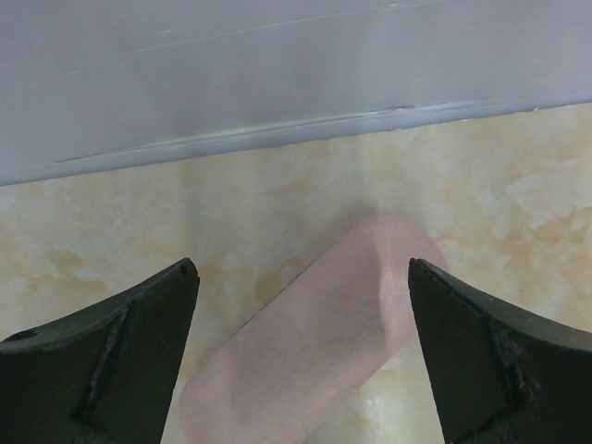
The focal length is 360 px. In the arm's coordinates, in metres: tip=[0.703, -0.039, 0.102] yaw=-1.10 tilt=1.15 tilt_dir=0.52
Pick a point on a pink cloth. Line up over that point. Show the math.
Pink cloth: pixel (331, 328)
Where the gripper would land: (311, 278)
Error right in the picture ≈ 0.009 m
Error up in the picture ≈ -0.024 m
Picture right, in the arm's axes = (cos(yaw), sin(yaw)) = (cos(-1.10), sin(-1.10)) = (0.454, -0.891)
Picture up, in the arm's axes = (-sin(yaw), cos(yaw)) = (0.891, 0.454)
Move = error right × picture right + error up × picture up = 0.009 × (0.454, -0.891) + (-0.024) × (0.891, 0.454) = (-0.017, -0.019) m
Target = tip + move = (0.703, -0.039) + (-0.017, -0.019) = (0.686, -0.058) m
Distance to move = √((-0.017)² + (-0.019)²) = 0.025 m
Already lined up (within 0.02 m)? 0.025 ≥ 0.02, so no
